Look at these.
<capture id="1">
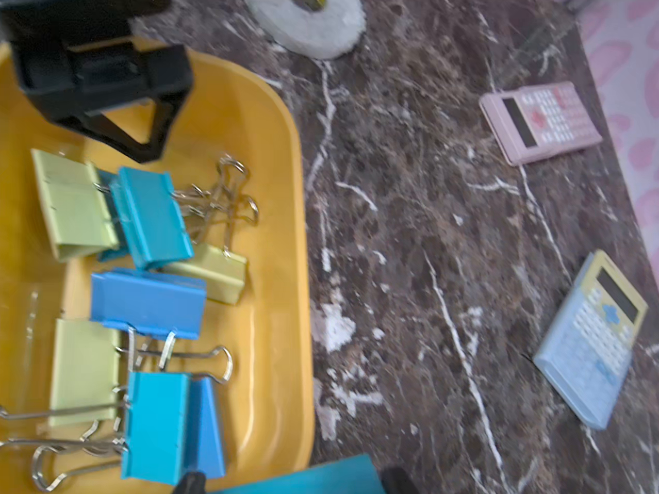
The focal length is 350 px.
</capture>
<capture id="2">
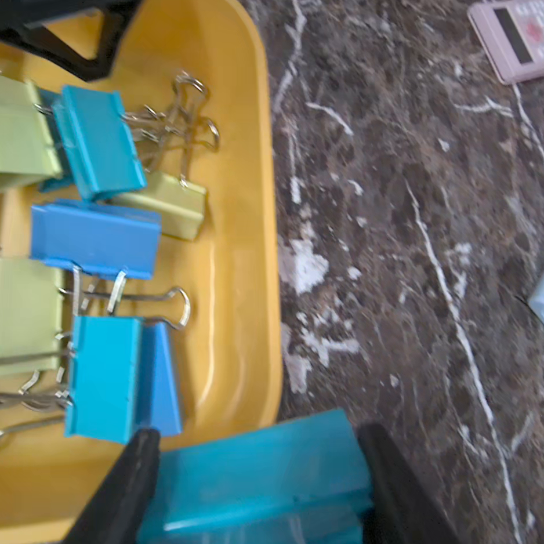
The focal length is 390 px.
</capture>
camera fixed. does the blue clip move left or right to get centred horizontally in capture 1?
right
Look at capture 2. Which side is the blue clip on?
left
